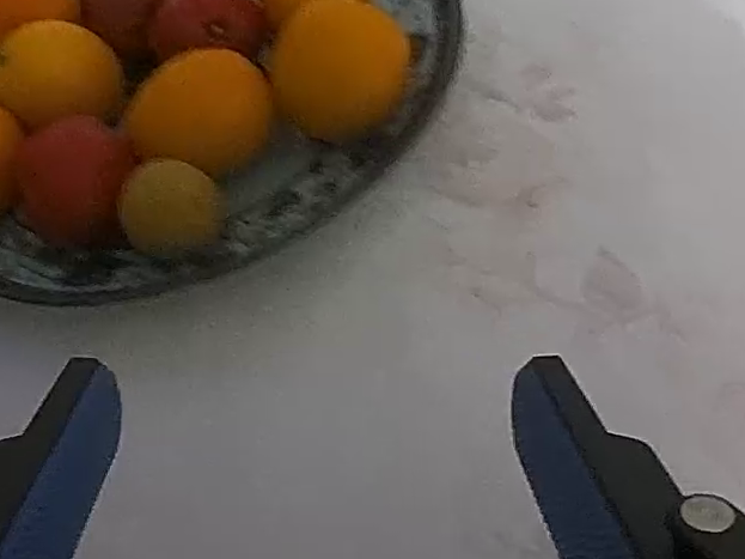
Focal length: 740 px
- Which way does the small yellow fruit at (169, 202) travel if it's shoved inward, toward the photo's middle, left or right?
- Right.
- Which half of the photo should I crop off to remove the small yellow fruit at (169, 202), left or right?
- Left.
